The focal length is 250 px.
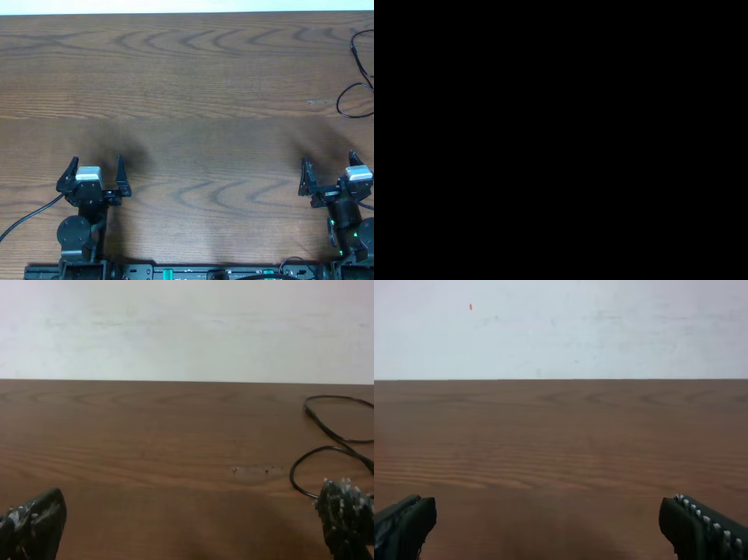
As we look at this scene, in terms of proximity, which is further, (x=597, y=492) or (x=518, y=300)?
(x=518, y=300)

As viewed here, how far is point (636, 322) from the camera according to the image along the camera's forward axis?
0.55 m

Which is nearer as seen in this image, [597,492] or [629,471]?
[597,492]

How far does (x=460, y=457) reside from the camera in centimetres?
37.2

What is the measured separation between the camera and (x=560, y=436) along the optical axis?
1.377 ft

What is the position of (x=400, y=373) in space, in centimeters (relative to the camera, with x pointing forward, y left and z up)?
(61.8, 40.7, 11.7)

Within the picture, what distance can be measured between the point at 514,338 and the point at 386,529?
549 millimetres

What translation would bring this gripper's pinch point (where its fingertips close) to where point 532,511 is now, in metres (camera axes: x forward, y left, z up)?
(0.196, 0.028, -0.073)

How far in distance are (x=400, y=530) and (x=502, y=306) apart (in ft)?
1.79

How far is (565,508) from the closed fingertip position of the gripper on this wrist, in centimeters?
21.2

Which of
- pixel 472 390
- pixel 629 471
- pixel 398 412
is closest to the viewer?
pixel 629 471

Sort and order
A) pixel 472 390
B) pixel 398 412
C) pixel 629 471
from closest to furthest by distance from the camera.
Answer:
1. pixel 629 471
2. pixel 398 412
3. pixel 472 390

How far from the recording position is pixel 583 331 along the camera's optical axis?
562 millimetres

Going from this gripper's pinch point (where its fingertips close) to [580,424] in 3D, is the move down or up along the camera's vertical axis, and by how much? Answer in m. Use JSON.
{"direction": "up", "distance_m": 0.026}

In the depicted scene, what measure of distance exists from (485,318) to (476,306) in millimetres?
28

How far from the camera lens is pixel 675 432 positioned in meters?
0.43

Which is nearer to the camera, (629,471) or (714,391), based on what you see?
(629,471)

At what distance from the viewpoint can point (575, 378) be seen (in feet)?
2.03

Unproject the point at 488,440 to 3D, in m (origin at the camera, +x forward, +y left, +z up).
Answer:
(0.409, 0.119, -0.034)

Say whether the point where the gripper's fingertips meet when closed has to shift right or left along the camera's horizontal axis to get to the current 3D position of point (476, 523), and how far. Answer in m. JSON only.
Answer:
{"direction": "left", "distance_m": 0.088}

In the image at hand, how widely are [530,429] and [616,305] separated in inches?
12.73

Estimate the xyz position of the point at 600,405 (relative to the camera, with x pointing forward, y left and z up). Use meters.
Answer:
(0.509, -0.078, 0.029)

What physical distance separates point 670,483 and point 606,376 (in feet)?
1.12

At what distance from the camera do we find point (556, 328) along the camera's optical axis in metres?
0.56

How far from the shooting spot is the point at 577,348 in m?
0.58

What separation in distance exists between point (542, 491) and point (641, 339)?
0.42 m

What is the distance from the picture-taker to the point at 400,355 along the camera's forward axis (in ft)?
1.95
